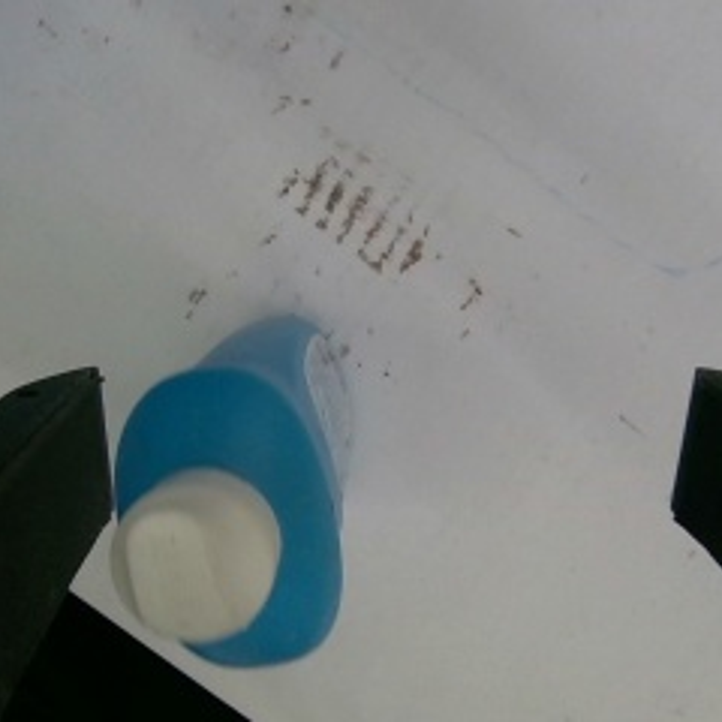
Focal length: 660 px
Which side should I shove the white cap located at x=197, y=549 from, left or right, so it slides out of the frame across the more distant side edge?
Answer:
Left
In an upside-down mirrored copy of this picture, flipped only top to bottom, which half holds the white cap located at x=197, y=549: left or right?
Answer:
Left
